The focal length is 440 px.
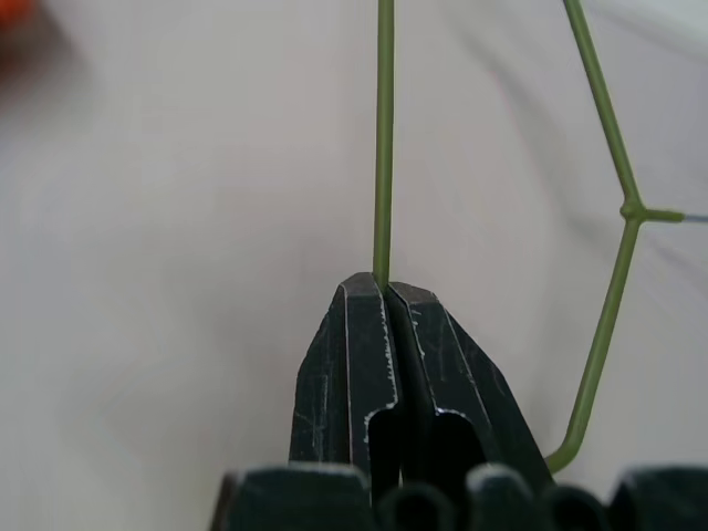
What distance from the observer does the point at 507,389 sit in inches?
2.51

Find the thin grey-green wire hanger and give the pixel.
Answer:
[383,132]

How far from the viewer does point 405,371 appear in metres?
0.067

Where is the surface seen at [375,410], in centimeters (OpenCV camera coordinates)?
(0.4, 2.0, 5.9)

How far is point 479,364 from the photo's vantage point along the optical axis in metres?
0.066

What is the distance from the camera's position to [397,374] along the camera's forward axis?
0.064 m

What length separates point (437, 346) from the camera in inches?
2.63

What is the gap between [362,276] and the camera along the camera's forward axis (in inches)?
3.50

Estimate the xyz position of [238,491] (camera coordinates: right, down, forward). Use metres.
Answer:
(-0.012, 0.025, 0.049)

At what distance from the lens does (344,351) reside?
6.7cm

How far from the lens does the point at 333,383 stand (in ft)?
0.209
